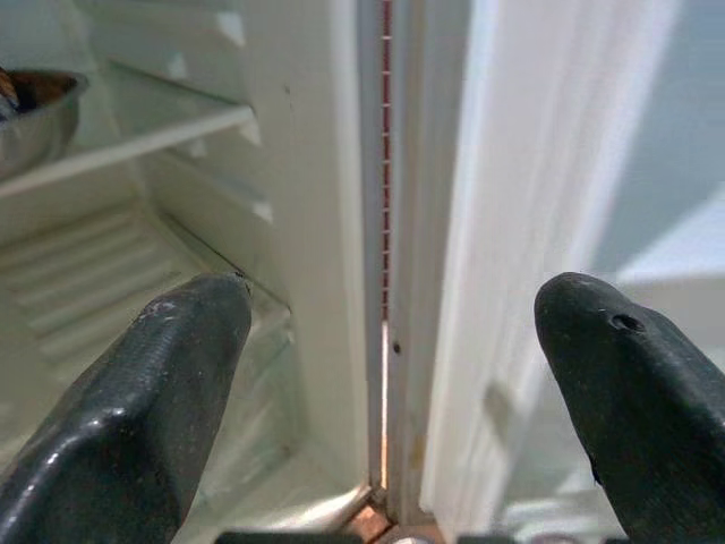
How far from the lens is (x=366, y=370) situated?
0.356 m

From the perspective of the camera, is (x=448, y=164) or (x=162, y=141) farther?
(x=162, y=141)

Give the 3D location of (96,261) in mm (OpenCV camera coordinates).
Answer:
(-235, -9, 395)

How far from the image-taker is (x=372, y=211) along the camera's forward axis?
265 millimetres

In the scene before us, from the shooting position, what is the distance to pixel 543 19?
14.2 centimetres

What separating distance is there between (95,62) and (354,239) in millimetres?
309

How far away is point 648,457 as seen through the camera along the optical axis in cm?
6.6

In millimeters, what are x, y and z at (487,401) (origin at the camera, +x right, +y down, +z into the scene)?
(68, 73, 256)

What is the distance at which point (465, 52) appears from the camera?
181mm

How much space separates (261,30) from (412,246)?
144 millimetres

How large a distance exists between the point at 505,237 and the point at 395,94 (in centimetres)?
8.8

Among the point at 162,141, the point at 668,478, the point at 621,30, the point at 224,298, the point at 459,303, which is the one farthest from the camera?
the point at 162,141

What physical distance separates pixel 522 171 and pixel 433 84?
2.55 inches

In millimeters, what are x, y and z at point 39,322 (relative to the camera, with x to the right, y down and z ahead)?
(-244, 38, 337)

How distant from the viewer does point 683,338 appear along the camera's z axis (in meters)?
0.069

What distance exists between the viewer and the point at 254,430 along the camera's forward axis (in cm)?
44.9

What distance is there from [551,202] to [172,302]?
0.135 metres

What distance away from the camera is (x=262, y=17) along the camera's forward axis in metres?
0.237

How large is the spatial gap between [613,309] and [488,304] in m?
0.148

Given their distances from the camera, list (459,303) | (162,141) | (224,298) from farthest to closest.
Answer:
(162,141) → (459,303) → (224,298)

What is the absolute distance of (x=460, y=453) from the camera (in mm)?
315

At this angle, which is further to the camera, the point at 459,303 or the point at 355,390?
the point at 355,390

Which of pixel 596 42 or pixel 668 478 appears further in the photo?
pixel 596 42
